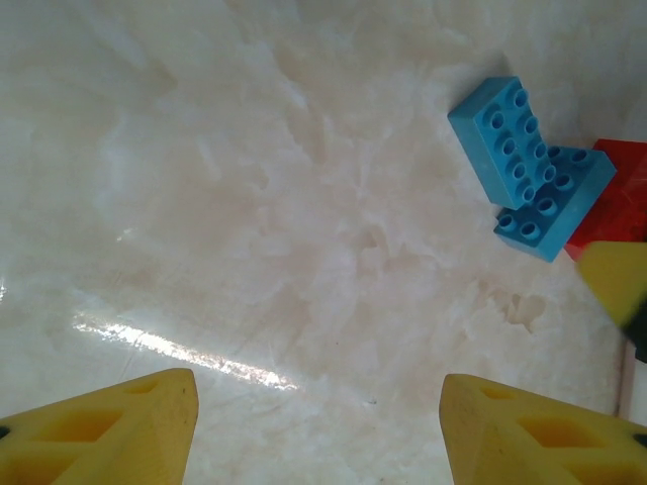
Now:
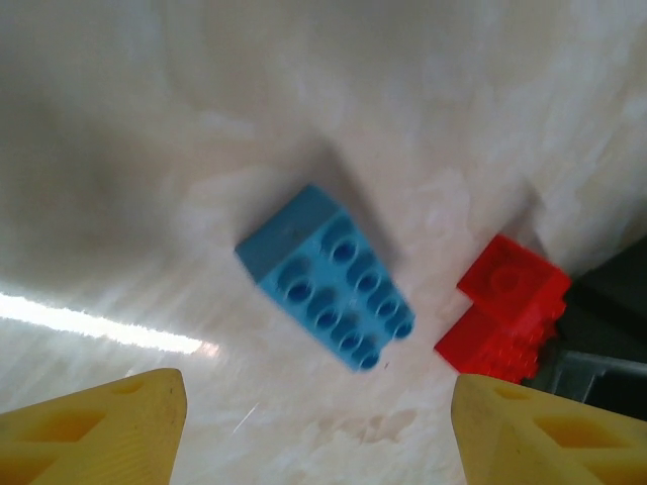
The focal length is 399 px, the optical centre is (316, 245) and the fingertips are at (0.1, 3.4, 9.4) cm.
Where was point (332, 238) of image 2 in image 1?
[513, 91]
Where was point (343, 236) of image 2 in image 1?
[520, 89]
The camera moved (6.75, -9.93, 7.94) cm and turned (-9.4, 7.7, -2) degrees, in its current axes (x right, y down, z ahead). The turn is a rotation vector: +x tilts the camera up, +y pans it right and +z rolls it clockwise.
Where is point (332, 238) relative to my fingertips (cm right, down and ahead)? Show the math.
Match in image 1: (513, 91)
Lens distortion: small
Corrected for the turn = (513, 91) rotated by (9.4, -7.7, 2) degrees = (469, 28)
Parallax in y = 28 - 238 = -210 px
Pixels from centre = 28 - 245 = -217 px
Depth = (focal length × move down - pixels from centre × move ahead) / parallax = (399 × (-9.93) - (-217) × 7.94) / (-210) = (-3962.07 - (-1722.98)) / (-210) = -2239.09 / (-210) = 10.7 cm
Right of the camera = (x - centre x) × depth / focal length = (332 - 316) × 10.7 / 399 = 0.4 cm
Down from the camera = (y - centre y) × depth / focal length = (238 - 245) × 10.7 / 399 = -0.2 cm
Offset = (right, down, depth) - fingertips = (0.4, -0.2, 10.7) - (0.1, 3.4, 9.4) = (0.3, -3.6, 1.3) cm
Between the fingers? no
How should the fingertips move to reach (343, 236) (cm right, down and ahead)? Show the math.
Match in image 1: (520, 89)
Lens distortion: small
Corrected for the turn = (520, 89) rotated by (9.4, -7.7, 2) degrees = (476, 27)
Parallax in y = 27 - 236 = -209 px
Pixels from centre = 27 - 245 = -218 px
Depth = (focal length × move down - pixels from centre × move ahead) / parallax = (399 × (-9.93) - (-218) × 7.94) / (-209) = (-3962.07 - (-1730.92)) / (-209) = -2231.15 / (-209) = 10.7 cm
Right of the camera = (x - centre x) × depth / focal length = (343 - 316) × 10.7 / 399 = 0.7 cm
Down from the camera = (y - centre y) × depth / focal length = (236 - 245) × 10.7 / 399 = -0.2 cm
Offset = (right, down, depth) - fingertips = (0.7, -0.2, 10.7) - (0.1, 3.4, 9.4) = (0.6, -3.6, 1.3) cm
Between the fingers? no
